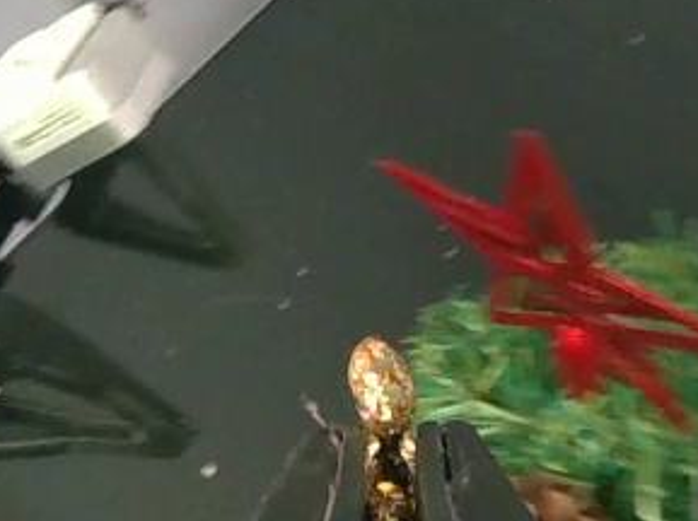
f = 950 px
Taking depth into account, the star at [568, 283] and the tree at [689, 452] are 8.2 centimeters apart.
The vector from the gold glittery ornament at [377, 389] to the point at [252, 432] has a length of 51.8 centimeters.
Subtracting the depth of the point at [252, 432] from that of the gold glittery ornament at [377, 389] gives -50.6 centimeters.
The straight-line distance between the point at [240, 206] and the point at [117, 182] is 33.0 centimeters.
